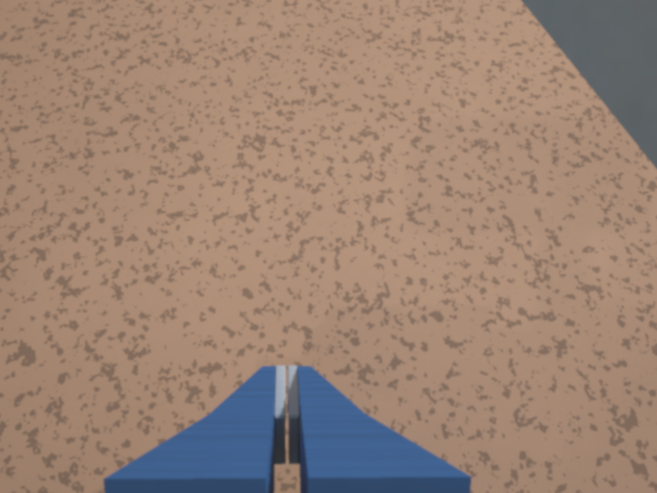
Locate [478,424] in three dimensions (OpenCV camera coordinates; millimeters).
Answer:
(43, 52, 149)

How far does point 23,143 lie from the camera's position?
177 mm

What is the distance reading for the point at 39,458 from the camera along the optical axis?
0.132 meters

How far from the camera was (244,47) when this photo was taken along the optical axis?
8.24 inches

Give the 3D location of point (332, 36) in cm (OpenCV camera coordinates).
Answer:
(0.1, -9.2, 21.6)

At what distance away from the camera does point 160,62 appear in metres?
0.201

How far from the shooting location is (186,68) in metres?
0.201

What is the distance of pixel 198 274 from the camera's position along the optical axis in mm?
161

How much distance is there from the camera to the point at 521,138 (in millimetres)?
199

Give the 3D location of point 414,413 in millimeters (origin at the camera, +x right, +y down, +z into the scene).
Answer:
(25, 49, 149)

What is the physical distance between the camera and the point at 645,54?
54.9 cm

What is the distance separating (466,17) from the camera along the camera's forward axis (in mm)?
229

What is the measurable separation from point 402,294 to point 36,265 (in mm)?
121

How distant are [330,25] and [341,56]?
0.019 m

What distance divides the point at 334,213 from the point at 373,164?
26mm
